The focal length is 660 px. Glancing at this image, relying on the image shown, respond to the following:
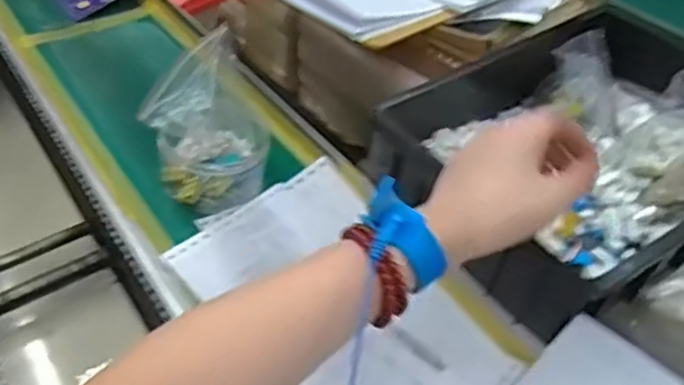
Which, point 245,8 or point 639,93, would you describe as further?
point 245,8

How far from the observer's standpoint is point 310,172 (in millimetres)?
615

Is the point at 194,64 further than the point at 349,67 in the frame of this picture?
No

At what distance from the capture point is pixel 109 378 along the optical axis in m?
0.30

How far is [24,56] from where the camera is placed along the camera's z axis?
698 mm

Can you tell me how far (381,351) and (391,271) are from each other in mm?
168

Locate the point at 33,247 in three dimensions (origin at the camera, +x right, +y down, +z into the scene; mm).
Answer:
(-307, 58, 618)

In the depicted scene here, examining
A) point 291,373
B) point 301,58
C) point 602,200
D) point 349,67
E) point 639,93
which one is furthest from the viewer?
point 301,58

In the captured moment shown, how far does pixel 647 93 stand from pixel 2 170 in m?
0.68

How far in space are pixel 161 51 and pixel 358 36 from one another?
0.24m

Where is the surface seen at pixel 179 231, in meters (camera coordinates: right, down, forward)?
(-0.142, 0.035, 0.563)

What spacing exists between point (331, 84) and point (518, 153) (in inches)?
16.73

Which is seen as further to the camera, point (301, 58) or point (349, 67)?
point (301, 58)

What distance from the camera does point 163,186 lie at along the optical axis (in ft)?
1.94

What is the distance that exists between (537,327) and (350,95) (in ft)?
1.13

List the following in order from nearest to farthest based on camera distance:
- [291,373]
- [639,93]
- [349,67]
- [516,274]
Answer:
[291,373], [516,274], [639,93], [349,67]

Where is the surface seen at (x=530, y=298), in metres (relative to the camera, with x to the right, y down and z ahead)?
(0.126, 0.071, 0.514)

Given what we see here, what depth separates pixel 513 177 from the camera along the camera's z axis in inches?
15.34

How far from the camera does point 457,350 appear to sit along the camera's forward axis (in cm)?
51.9

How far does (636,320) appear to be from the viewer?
0.55m

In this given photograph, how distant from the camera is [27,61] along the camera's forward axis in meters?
0.69

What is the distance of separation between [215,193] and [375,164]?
14.2 cm

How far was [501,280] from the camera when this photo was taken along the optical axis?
519 mm
